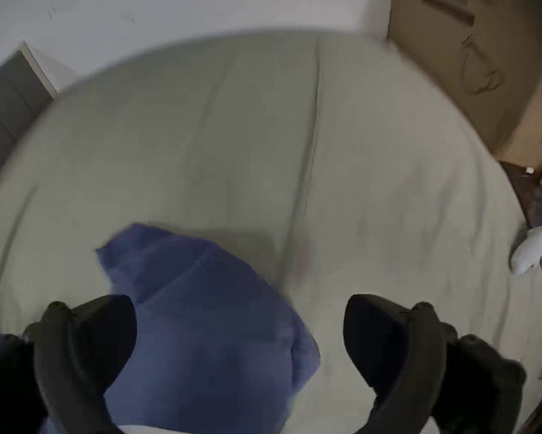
* **camera range to the spot at x=328, y=145 (cm):** 24.2
* **viewer distance to the spot at x=63, y=163 (cm):** 25.7
* **the spot at x=350, y=109 range from camera (cm):** 27.3
